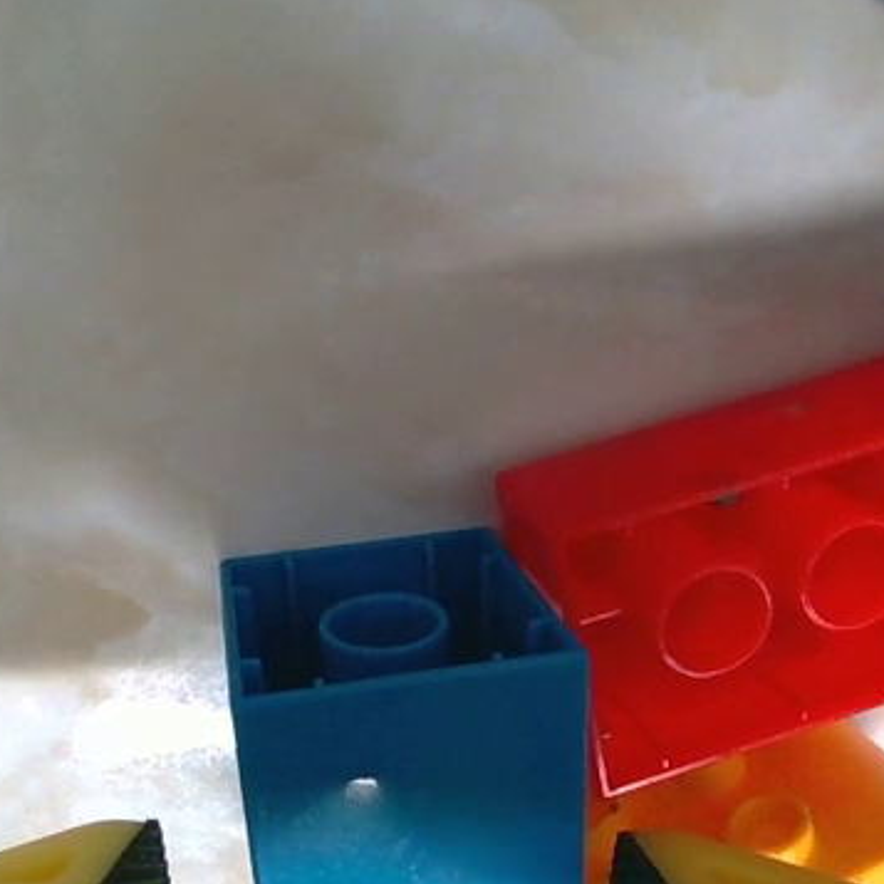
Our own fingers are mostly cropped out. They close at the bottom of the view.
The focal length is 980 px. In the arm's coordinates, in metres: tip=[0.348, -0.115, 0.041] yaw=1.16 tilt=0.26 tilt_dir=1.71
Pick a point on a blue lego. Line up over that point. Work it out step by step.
Blue lego: at (407, 684)
Going straight down, the gripper lands at: (390, 873)
Gap right in the picture ≈ 0.000 m
Gap up in the picture ≈ 0.023 m
Picture right, in the arm's axes = (cos(yaw), sin(yaw)) = (cos(1.16), sin(1.16)) = (0.399, 0.917)
Picture up, in the arm's axes = (-sin(yaw), cos(yaw)) = (-0.917, 0.399)
Move = gap right × picture right + gap up × picture up = 0.000 × (0.399, 0.917) + 0.023 × (-0.917, 0.399) = (-0.021, 0.009) m
Target = tip + move = (0.348, -0.115) + (-0.021, 0.009) = (0.327, -0.106) m
Length of the move = √((-0.021)² + 0.009²) = 0.023 m
Lined up before moving (within 0.02 m)? 0.023 ≥ 0.02, so no
